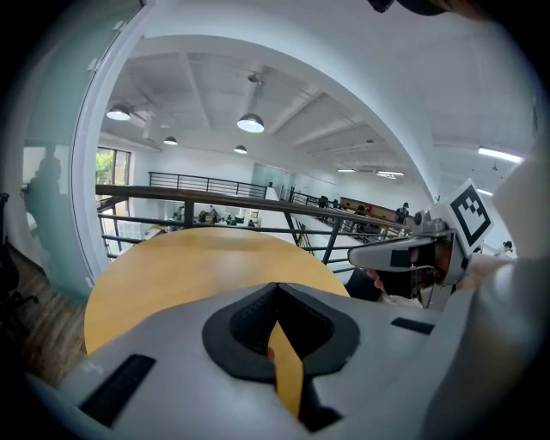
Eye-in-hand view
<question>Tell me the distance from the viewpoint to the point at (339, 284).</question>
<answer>The point at (339, 284) is at a depth of 53.0cm.</answer>
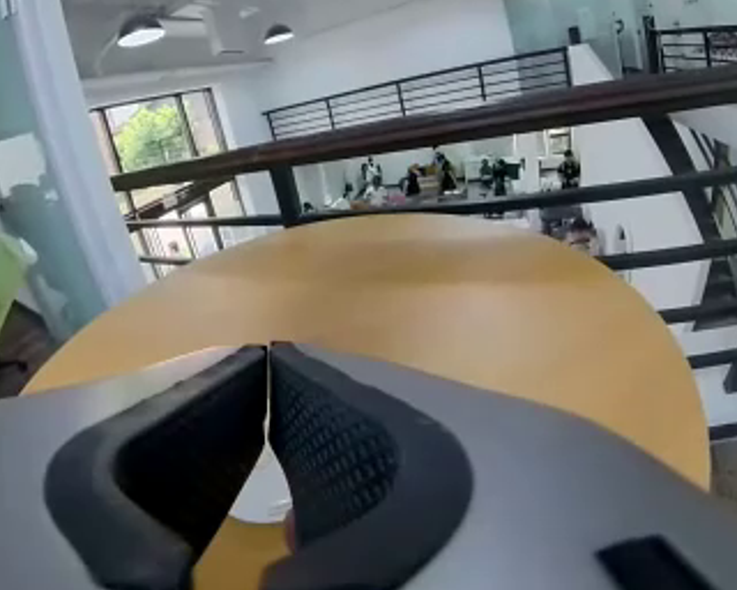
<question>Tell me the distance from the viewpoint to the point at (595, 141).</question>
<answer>The point at (595, 141) is at a depth of 443.2cm.</answer>
